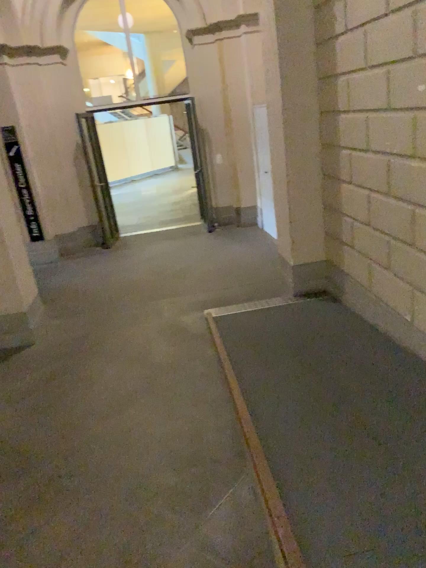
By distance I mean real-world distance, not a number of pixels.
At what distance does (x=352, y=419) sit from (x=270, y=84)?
320cm

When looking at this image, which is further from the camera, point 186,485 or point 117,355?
point 117,355

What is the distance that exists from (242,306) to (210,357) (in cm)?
95

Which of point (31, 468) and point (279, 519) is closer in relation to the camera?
point (279, 519)

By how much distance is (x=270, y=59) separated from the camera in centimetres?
435

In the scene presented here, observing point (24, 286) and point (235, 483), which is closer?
point (235, 483)

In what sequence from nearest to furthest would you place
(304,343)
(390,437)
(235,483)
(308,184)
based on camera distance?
(390,437), (235,483), (304,343), (308,184)

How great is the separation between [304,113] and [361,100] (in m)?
1.07

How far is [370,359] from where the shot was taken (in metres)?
3.28

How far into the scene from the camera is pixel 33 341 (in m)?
4.66

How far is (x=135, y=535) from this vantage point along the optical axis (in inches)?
92.4

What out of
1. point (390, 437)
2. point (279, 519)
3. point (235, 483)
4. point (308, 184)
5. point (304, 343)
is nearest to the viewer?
point (279, 519)

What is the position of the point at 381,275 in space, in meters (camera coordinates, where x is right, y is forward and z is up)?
(1.23, 3.44, 0.02)

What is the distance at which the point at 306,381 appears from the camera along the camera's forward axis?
3.11 m

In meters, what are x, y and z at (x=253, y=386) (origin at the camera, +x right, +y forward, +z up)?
(0.27, 3.14, -0.71)

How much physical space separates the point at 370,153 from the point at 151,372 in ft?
7.67

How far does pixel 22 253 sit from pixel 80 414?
205 cm

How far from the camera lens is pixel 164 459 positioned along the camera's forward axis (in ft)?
9.30

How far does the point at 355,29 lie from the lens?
3256 millimetres

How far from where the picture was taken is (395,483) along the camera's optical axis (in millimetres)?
2084

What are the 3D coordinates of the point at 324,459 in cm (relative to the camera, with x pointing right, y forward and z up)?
(54, 231, -88)

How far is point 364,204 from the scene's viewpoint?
11.7 ft

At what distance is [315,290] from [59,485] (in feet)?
10.2
